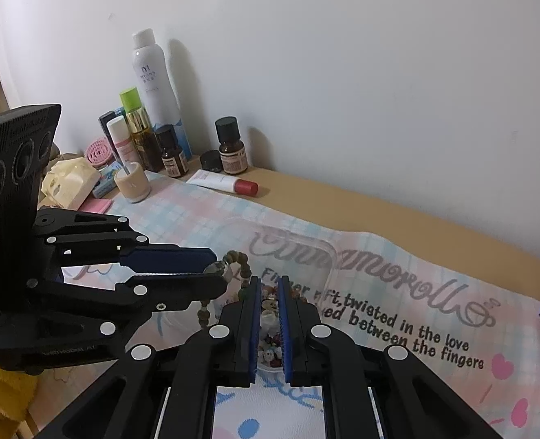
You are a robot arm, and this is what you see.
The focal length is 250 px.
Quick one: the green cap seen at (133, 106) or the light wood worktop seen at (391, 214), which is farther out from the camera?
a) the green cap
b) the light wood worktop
a
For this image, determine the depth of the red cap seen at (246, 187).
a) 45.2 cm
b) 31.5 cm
b
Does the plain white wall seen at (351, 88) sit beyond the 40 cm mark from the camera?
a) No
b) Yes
a
